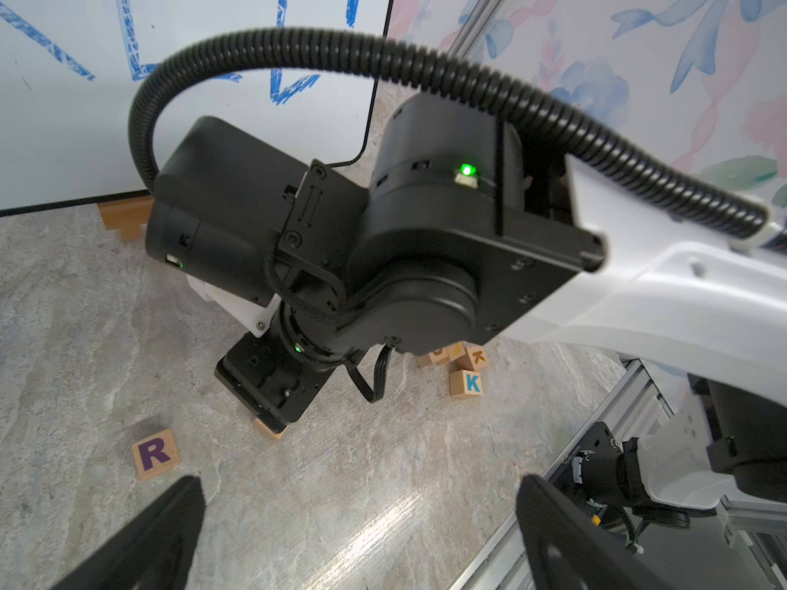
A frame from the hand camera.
[request] Compute the displacement from the fingertips to the white board at 20,76 in the end-effector frame.
[reply] Left by 235 mm, up by 115 mm, forward by 206 mm
[request] Distance of the block at 154,449 from the gripper fingertips?
[reply] Approx. 256 mm
